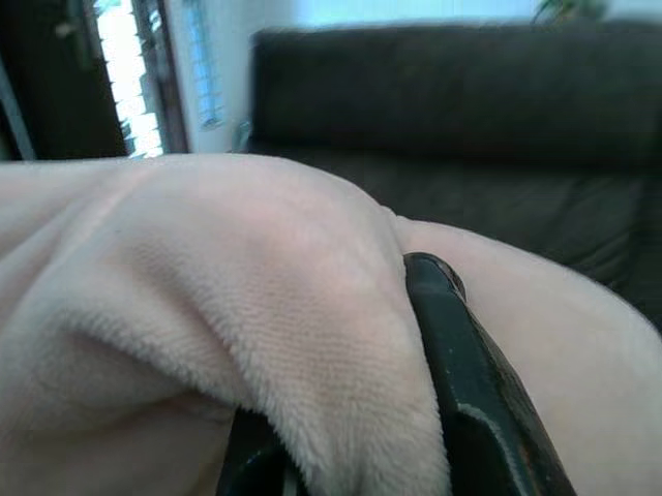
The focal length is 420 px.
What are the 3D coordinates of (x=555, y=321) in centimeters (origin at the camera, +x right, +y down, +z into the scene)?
(4.6, 1.7, 8.4)

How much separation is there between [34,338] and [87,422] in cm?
1.6

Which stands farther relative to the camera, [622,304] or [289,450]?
[622,304]

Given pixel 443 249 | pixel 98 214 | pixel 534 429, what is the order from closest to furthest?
pixel 534 429 → pixel 98 214 → pixel 443 249

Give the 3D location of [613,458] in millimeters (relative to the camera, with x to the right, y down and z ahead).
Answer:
(46, 36, 67)

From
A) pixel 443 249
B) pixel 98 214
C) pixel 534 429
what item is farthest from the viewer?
pixel 443 249

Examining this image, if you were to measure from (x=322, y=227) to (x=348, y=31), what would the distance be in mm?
754

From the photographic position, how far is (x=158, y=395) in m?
0.064

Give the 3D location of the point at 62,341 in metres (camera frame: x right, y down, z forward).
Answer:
(-0.039, 0.015, 0.061)

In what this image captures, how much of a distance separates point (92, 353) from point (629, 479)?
84 mm

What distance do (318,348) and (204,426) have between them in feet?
0.095

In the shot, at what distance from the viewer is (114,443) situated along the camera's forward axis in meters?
0.072

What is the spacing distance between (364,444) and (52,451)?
5.5 cm

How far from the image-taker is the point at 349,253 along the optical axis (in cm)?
6.3

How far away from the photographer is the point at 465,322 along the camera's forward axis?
0.066 m

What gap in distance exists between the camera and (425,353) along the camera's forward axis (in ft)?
0.201

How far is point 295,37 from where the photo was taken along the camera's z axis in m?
0.757

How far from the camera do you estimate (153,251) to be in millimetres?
61

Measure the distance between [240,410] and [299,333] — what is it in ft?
0.048

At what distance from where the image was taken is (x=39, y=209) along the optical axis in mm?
96

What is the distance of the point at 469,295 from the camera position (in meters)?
0.096

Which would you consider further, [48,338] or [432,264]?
[432,264]

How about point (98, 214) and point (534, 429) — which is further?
point (98, 214)
